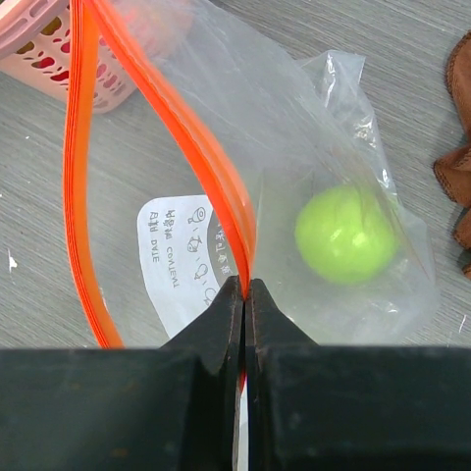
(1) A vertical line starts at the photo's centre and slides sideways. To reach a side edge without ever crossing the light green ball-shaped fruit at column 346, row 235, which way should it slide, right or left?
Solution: left
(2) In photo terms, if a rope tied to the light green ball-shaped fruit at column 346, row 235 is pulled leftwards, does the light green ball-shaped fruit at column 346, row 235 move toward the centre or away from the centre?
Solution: toward the centre
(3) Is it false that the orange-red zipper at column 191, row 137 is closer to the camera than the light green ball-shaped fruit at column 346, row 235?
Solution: no
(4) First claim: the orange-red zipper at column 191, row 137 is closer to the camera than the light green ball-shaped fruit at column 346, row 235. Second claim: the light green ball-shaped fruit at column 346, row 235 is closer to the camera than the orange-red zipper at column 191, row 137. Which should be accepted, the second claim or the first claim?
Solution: the first claim
